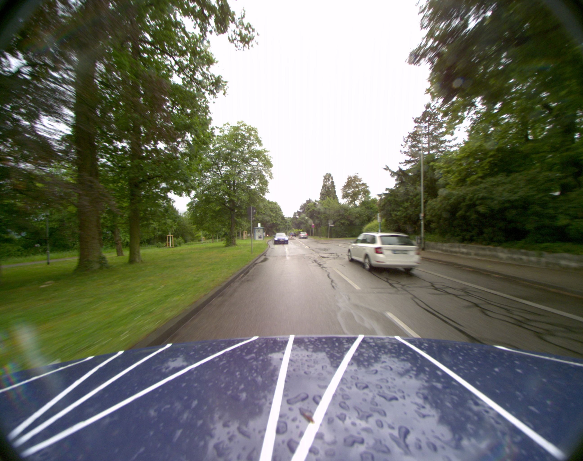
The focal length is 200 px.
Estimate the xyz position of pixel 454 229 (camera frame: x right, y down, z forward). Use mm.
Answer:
(9636, -226, 12154)

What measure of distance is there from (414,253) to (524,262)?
6841 millimetres

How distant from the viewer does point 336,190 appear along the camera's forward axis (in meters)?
56.7

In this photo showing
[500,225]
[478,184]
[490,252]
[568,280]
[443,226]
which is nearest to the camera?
[568,280]

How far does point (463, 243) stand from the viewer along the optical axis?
38.5 feet

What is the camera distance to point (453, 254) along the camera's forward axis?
479 inches

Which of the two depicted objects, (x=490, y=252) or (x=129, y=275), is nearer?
(x=129, y=275)

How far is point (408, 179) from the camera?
1815 centimetres

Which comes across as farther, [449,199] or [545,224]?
[449,199]

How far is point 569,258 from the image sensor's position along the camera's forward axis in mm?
6854

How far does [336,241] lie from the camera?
31240mm

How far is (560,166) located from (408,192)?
7771 millimetres

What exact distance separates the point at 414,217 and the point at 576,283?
10383mm

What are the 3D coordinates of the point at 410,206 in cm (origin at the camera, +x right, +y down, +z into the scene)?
(953, -214, 1653)

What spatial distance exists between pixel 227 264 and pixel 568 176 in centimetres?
1619

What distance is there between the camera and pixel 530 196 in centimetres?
818

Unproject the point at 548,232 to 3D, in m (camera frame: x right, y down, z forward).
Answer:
(9.83, 0.00, 7.86)

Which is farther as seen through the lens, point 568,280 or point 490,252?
point 490,252

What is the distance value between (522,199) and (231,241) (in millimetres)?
20898

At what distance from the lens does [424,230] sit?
1455 centimetres

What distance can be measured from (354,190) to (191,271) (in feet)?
120

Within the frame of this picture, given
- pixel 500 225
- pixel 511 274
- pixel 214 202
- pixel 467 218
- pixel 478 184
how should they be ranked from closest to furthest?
1. pixel 511 274
2. pixel 500 225
3. pixel 478 184
4. pixel 467 218
5. pixel 214 202

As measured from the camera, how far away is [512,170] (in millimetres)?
10998
